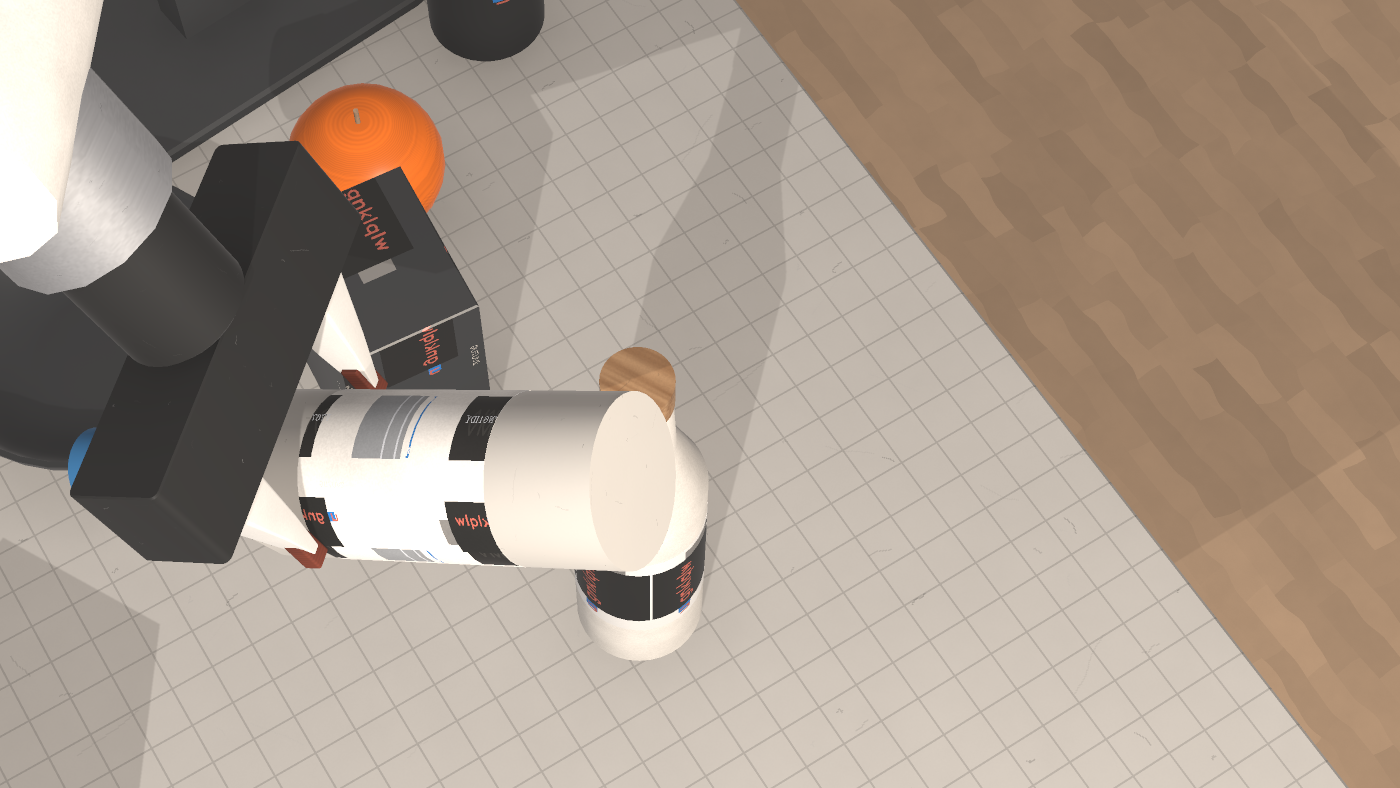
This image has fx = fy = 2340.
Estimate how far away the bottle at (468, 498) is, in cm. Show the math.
Physical size: about 5.9 cm
Edge pixels: (468, 564), (470, 390)
Size in pixels = sqrt((470 - 468)^2 + (564 - 390)^2) = 174 px
Distance from the camera = focal length * physical size / size in pixels = 2340 * 5.9 / 174 = 79.3 cm
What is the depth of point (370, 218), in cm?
107.1
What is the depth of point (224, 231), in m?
0.766
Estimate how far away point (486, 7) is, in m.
1.213
